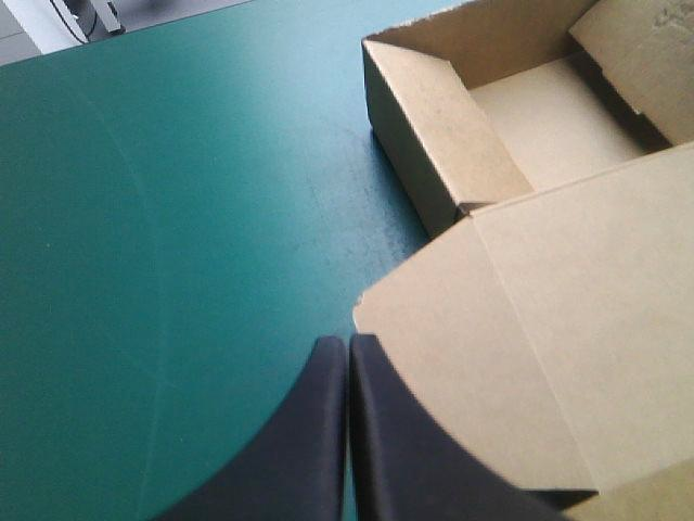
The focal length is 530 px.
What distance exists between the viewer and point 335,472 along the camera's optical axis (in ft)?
0.231

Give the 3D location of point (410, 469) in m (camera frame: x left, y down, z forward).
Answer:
(-0.009, 0.030, 0.068)

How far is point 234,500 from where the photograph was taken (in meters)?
0.061

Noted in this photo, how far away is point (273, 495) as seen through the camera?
0.063 m

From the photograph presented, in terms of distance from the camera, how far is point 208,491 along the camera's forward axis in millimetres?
64

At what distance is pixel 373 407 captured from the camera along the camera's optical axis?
0.085m

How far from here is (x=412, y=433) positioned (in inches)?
3.07

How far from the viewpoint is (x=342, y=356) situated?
104 mm

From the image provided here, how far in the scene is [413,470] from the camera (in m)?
0.068

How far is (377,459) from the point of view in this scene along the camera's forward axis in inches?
2.81
